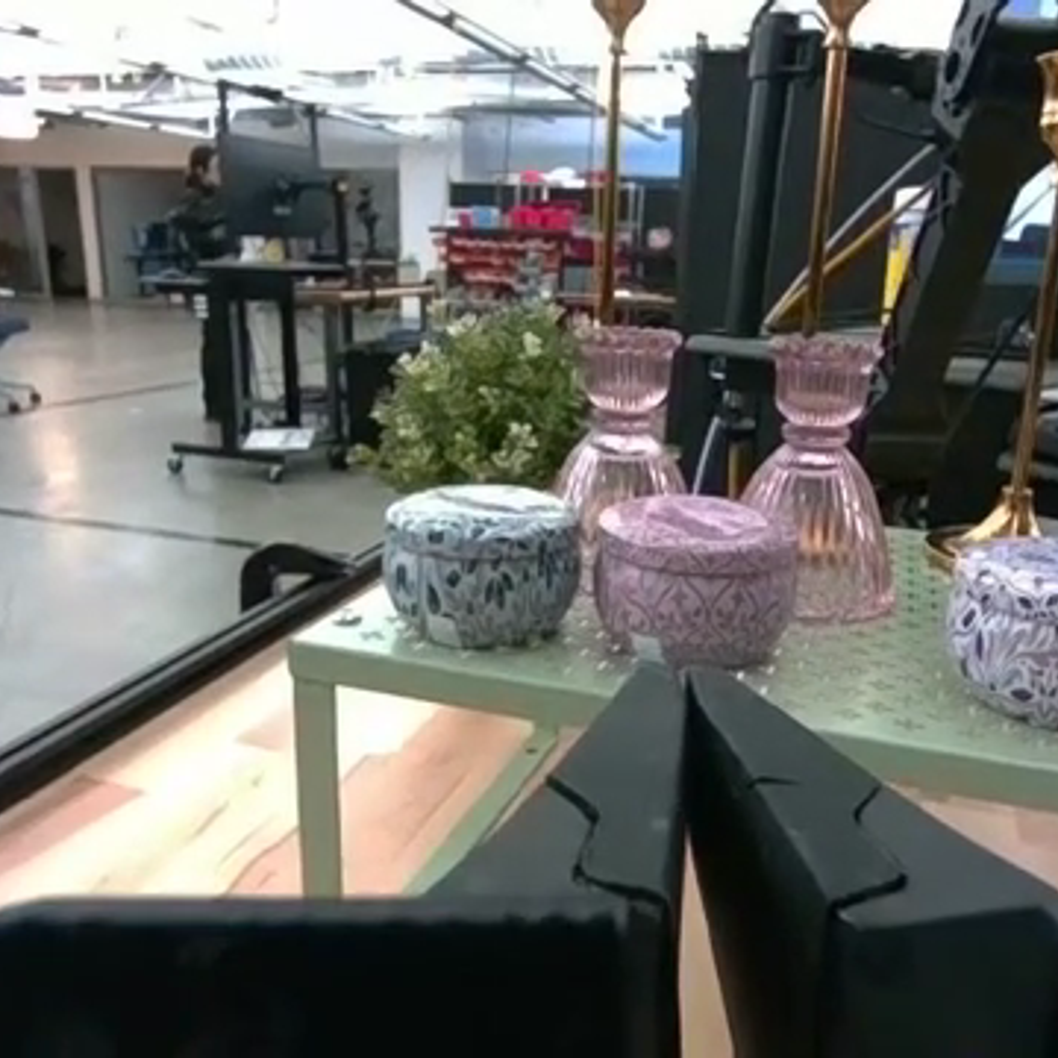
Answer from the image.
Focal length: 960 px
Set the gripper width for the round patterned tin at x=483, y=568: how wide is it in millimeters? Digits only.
66
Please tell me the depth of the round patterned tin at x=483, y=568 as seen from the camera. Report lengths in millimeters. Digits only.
310
